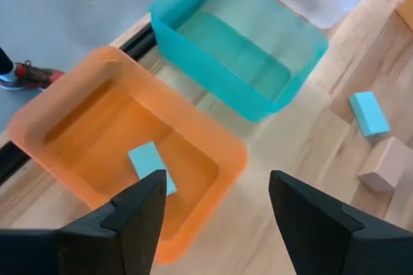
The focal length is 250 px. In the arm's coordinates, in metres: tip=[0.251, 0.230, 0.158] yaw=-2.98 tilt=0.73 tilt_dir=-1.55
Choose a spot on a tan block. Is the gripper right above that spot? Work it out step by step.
Tan block: pixel (383, 163)
Spot straight below the gripper: (190, 214)
Offset right in the image: about 0.225 m
Offset up in the image: about 0.057 m
Image right, in the arm's axes = (cos(yaw), sin(yaw)) = (cos(-2.98), sin(-2.98)) = (-0.987, -0.161)
Image up, in the arm's axes = (-sin(yaw), cos(yaw)) = (0.161, -0.987)
Move = offset right * image right + offset up * image up = 0.225 * (-0.987, -0.161) + 0.057 * (0.161, -0.987) = (-0.213, -0.092) m
New position = tip + move = (0.251, 0.230) + (-0.213, -0.092) = (0.038, 0.138) m
Distance to move = sqrt((-0.213)^2 + (-0.092)^2) = 0.232 m
Lined up (within 0.02 m)? 0.232 >= 0.02, so no
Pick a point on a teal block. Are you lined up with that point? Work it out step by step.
Teal block: pixel (369, 113)
Spot straight below the gripper: (190, 214)
Offset right in the image: about 0.237 m
Offset up in the image: about 0.131 m
Image right, in the arm's axes = (cos(yaw), sin(yaw)) = (cos(-2.98), sin(-2.98)) = (-0.987, -0.161)
Image up, in the arm's axes = (-sin(yaw), cos(yaw)) = (0.161, -0.987)
Move = offset right * image right + offset up * image up = 0.237 * (-0.987, -0.161) + 0.131 * (0.161, -0.987) = (-0.213, -0.167) m
New position = tip + move = (0.251, 0.230) + (-0.213, -0.167) = (0.038, 0.063) m
Distance to move = sqrt((-0.213)^2 + (-0.167)^2) = 0.271 m
Lined up (within 0.02 m)? 0.271 >= 0.02, so no
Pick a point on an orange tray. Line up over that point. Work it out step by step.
Orange tray: pixel (53, 115)
Spot straight below the gripper: (190, 214)
Offset right in the image: about -0.145 m
Offset up in the image: about 0.093 m
Image right, in the arm's axes = (cos(yaw), sin(yaw)) = (cos(-2.98), sin(-2.98)) = (-0.987, -0.161)
Image up, in the arm's axes = (-sin(yaw), cos(yaw)) = (0.161, -0.987)
Move = offset right * image right + offset up * image up = -0.145 * (-0.987, -0.161) + 0.093 * (0.161, -0.987) = (0.158, -0.068) m
New position = tip + move = (0.251, 0.230) + (0.158, -0.068) = (0.409, 0.162) m
Distance to move = sqrt(0.158^2 + (-0.068)^2) = 0.172 m
Already lined up (within 0.02 m)? 0.172 >= 0.02, so no
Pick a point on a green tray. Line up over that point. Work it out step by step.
Green tray: pixel (297, 46)
Spot straight below the gripper: (190, 214)
Offset right in the image: about 0.138 m
Offset up in the image: about 0.215 m
Image right, in the arm's axes = (cos(yaw), sin(yaw)) = (cos(-2.98), sin(-2.98)) = (-0.987, -0.161)
Image up, in the arm's axes = (-sin(yaw), cos(yaw)) = (0.161, -0.987)
Move = offset right * image right + offset up * image up = 0.138 * (-0.987, -0.161) + 0.215 * (0.161, -0.987) = (-0.102, -0.234) m
New position = tip + move = (0.251, 0.230) + (-0.102, -0.234) = (0.149, -0.004) m
Distance to move = sqrt((-0.102)^2 + (-0.234)^2) = 0.255 m
Already lined up (within 0.02 m)? 0.255 >= 0.02, so no
